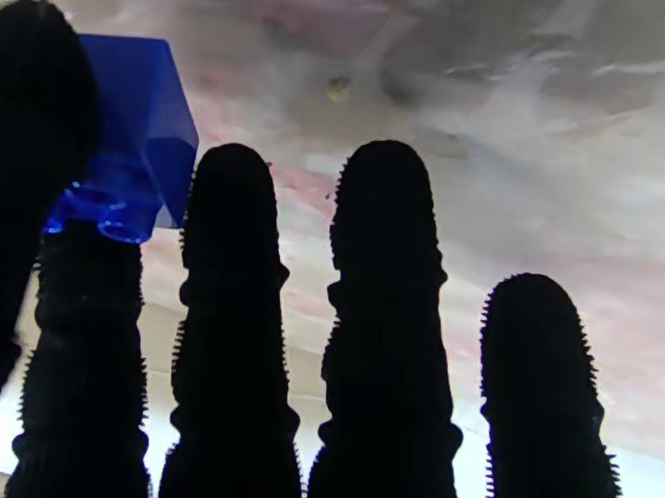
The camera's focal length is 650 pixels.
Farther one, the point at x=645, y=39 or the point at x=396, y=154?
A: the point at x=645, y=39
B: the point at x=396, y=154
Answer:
B
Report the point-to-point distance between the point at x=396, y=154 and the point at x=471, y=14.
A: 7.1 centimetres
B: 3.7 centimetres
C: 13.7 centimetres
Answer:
B
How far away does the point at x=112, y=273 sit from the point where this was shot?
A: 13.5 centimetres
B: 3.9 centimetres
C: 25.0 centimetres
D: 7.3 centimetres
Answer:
A
